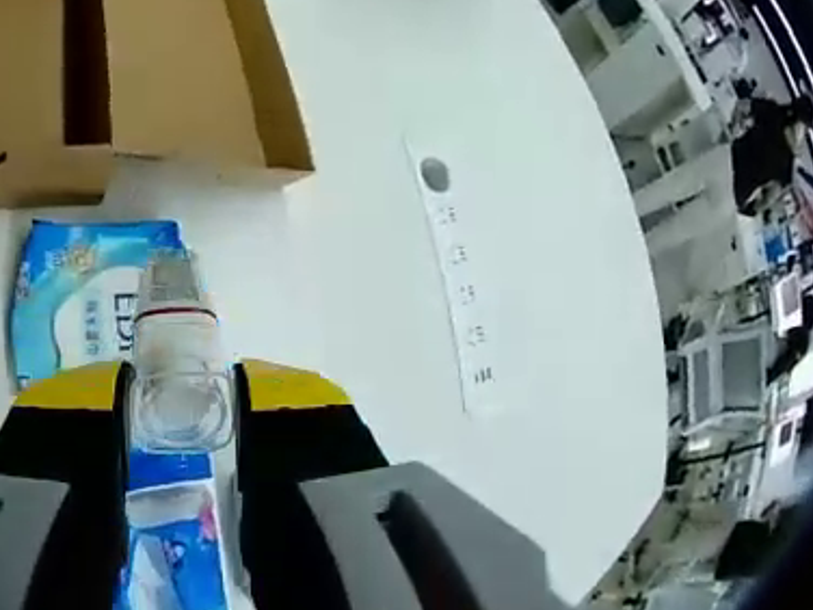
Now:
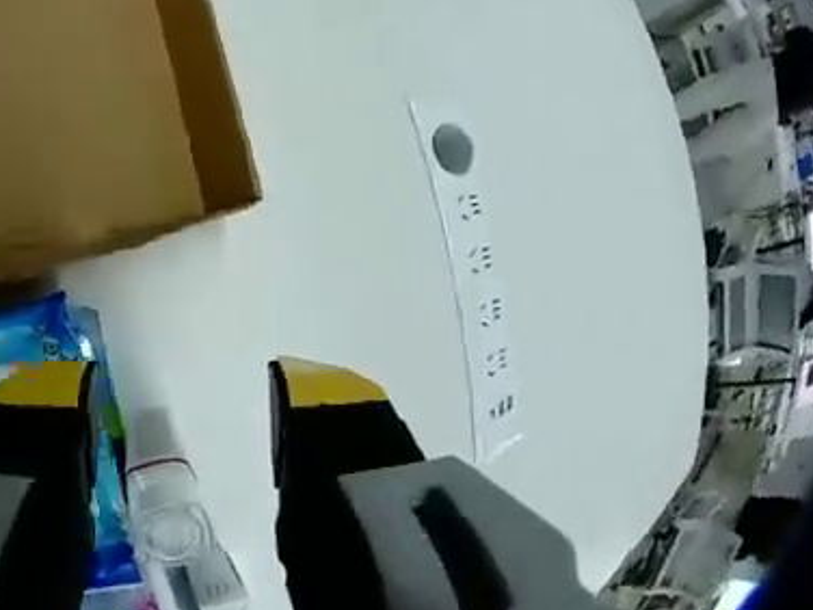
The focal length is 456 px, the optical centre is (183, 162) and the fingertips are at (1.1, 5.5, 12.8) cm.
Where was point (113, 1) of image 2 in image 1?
[211, 38]
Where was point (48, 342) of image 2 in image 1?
[163, 250]
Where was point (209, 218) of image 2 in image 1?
[281, 178]
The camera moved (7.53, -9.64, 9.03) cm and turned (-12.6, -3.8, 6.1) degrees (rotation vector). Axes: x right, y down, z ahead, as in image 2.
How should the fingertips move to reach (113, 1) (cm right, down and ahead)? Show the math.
In image 1: (211, 38)
Lens distortion: small
Corrected for the turn = (211, 38) rotated by (12.6, 3.8, -6.1) degrees = (225, -84)
Parallax in x = 225 − 113 = 112 px
Pixels from centre = 225 − 183 = 42 px
Depth = (focal length × move right − pixels from centre × move ahead) / parallax = (456 × 7.53 − 42 × 9.03) / 112 = (3433.68 − 379.26) / 112 = 3054.42 / 112 = 27.3 cm
Right of the camera ≈ -4.4 cm
Down from the camera ≈ -10.2 cm
Offset = (right, down, depth) − fingertips = (-4.4, -10.2, 27.3) − (1.1, 5.5, 12.8) = (-5.5, -15.7, 14.5) cm
If I closed now, would that point be between the fingertips? no
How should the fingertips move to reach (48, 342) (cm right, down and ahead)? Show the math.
In image 1: (163, 250)
Lens distortion: too large to triangulate
Depth by eye ≈ 20.7 cm
Right of the camera ≈ -6.7 cm
Down from the camera ≈ 8.9 cm
Offset = (right, down, depth) − fingertips = (-6.7, 8.9, 20.7) − (1.1, 5.5, 12.8) = (-7.8, 3.4, 7.9) cm
If I closed now, would that point be between the fingertips? no
